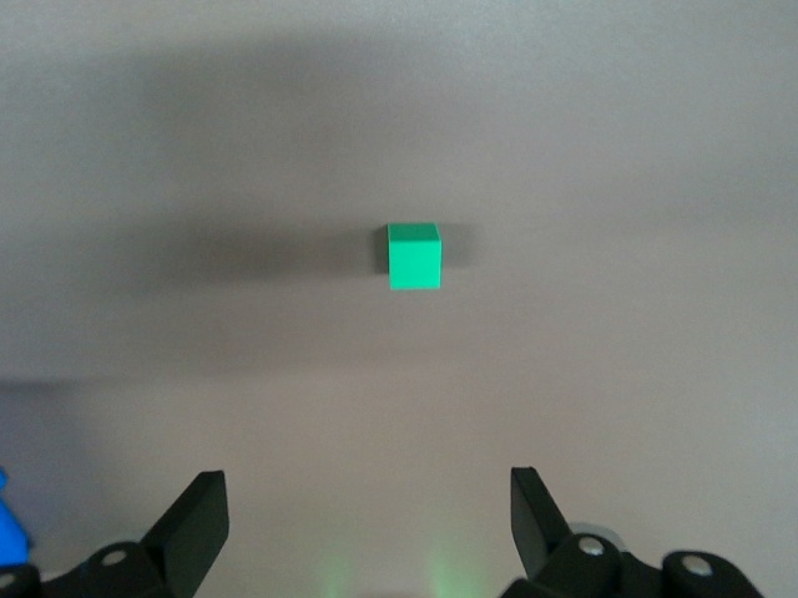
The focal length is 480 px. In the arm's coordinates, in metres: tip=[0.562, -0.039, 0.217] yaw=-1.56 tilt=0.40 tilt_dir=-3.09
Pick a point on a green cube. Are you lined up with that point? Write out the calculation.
Green cube: at (414, 242)
Going straight down, the gripper lands at: (378, 236)
Offset right in the picture ≈ 0.024 m
Offset up in the picture ≈ 0.010 m
Picture right, in the arm's axes = (cos(yaw), sin(yaw)) = (cos(-1.56), sin(-1.56)) = (0.011, -1.000)
Picture up, in the arm's axes = (-sin(yaw), cos(yaw)) = (1.000, 0.011)
Move = offset right · picture right + offset up · picture up = 0.024 · (0.011, -1.000) + 0.010 · (1.000, 0.011) = (0.010, -0.024) m
Target = tip + move = (0.562, -0.039) + (0.010, -0.024) = (0.572, -0.063) m
Distance to move = √(0.010² + (-0.024)²) = 0.026 m
Lined up (within 0.02 m)? 0.026 ≥ 0.02, so no
